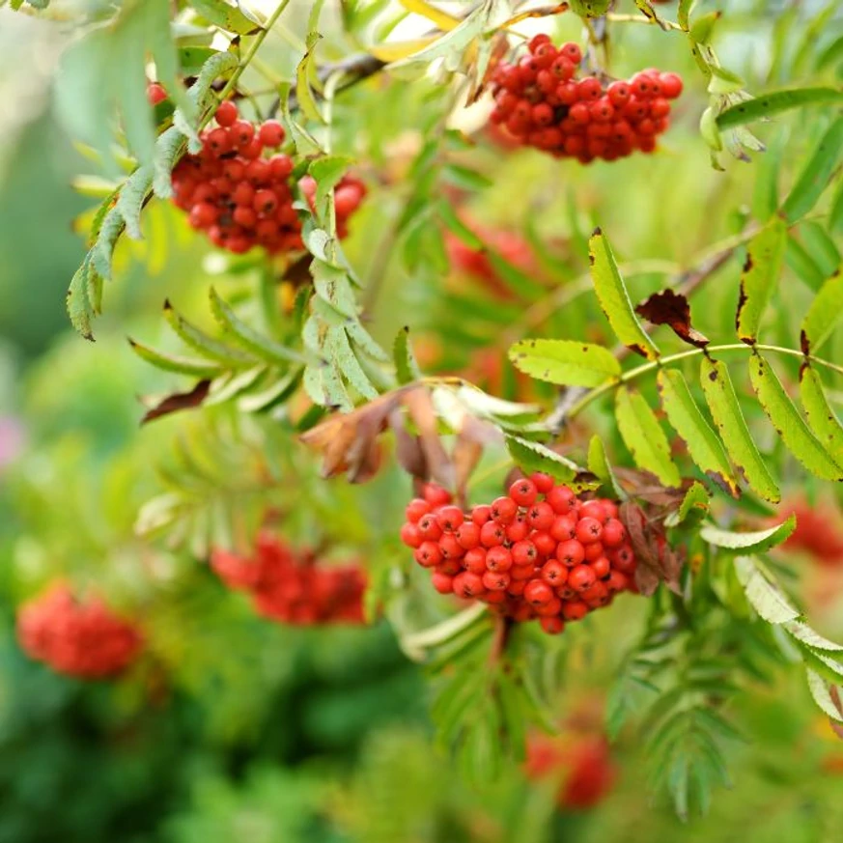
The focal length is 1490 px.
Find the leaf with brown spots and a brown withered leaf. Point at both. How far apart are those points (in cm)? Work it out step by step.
Leaf with brown spots: at (672, 316), depth ~ 46.9 cm
Brown withered leaf: at (650, 550), depth ~ 47.2 cm
Offset across the image ~ 7.5 cm
Depth offset = 47.2 - 46.9 = 0.3 cm
Straight-line distance = sqrt(offset across the image**2 + depth offset**2) = sqrt(7.5**2 + 0.3**2) = 7.5 cm
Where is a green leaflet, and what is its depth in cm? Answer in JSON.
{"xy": [735, 429], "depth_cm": 47.1}
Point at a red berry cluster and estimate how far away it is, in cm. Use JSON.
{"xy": [524, 550], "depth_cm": 46.2}
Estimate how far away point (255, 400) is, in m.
0.562
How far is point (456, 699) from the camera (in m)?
0.570
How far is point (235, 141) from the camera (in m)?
0.492
